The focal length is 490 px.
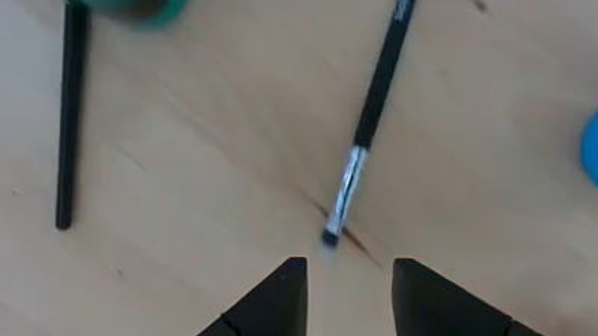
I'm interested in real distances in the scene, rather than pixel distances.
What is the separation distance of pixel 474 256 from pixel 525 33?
77 mm

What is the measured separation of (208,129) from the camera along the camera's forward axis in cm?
16.8

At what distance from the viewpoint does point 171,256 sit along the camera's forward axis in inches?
6.80

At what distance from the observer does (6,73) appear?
0.168 m

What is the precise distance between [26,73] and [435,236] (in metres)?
0.153

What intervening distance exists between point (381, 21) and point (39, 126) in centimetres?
12.3

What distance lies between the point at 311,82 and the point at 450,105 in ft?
0.156

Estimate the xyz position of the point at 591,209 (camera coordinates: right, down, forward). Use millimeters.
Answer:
(102, 15, 166)

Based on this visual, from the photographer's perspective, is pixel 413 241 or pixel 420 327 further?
pixel 413 241

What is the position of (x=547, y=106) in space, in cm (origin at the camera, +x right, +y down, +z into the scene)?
(8.4, -2.1, 16.3)

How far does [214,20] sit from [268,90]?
0.029m

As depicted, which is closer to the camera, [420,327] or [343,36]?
[420,327]

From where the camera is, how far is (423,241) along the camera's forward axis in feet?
0.554

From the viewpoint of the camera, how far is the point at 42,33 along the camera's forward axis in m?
0.167

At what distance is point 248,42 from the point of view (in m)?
0.165

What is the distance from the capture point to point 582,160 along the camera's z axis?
0.538 feet

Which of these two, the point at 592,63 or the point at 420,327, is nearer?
the point at 420,327

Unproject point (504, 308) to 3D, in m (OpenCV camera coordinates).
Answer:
(0.074, 0.051, 0.170)

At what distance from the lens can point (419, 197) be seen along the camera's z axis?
168mm

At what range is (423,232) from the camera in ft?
0.553

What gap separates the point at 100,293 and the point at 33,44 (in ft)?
0.296
